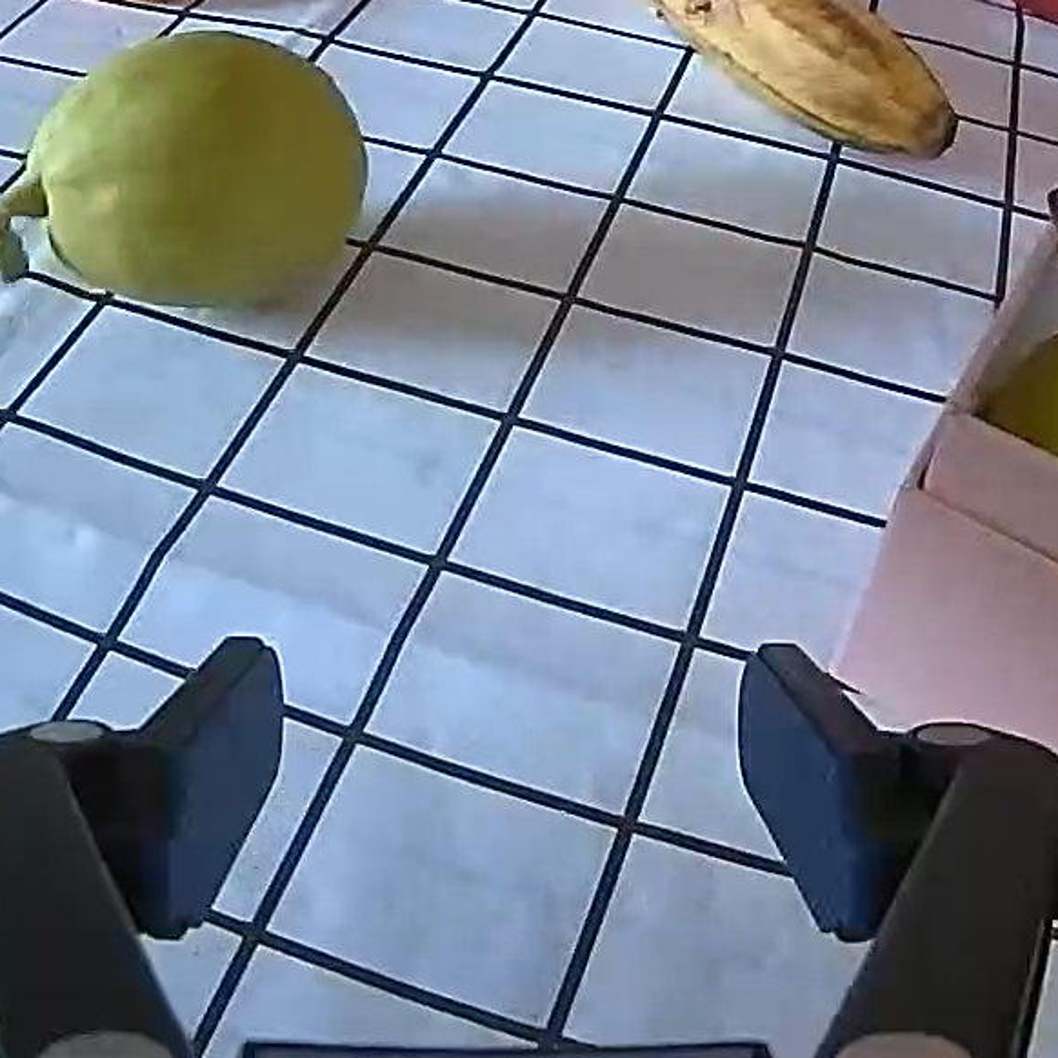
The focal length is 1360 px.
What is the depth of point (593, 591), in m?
0.237
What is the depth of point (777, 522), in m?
0.250
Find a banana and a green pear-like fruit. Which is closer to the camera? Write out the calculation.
Banana: pixel (817, 55), depth ≈ 32.5 cm
Green pear-like fruit: pixel (200, 169), depth ≈ 25.2 cm
Comparison: 25.2 < 32.5
Answer: green pear-like fruit
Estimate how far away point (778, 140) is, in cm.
34.0
